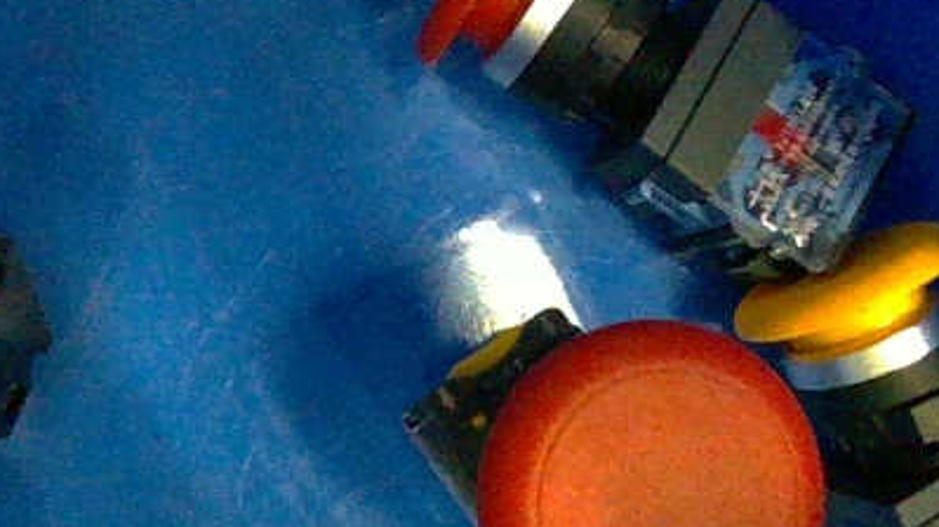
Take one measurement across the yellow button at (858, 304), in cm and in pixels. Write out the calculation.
Real size ≈ 1.2 cm
Endpoints: (840, 264), (871, 332)
Apparent size = √((871 − 840)² + (332 − 264)²) = 75 px
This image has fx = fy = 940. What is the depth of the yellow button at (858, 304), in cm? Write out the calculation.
Distance from the camera = focal length × real size ÷ apparent size = 940 × 1.2 ÷ 75 = 15.0 cm
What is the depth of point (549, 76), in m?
0.14
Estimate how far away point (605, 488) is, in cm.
9.1
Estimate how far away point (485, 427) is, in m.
0.13
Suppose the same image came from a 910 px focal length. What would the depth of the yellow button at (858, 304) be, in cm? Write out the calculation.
Distance from the camera = focal length × real size ÷ apparent size = 910 × 1.2 ÷ 75 = 14.6 cm
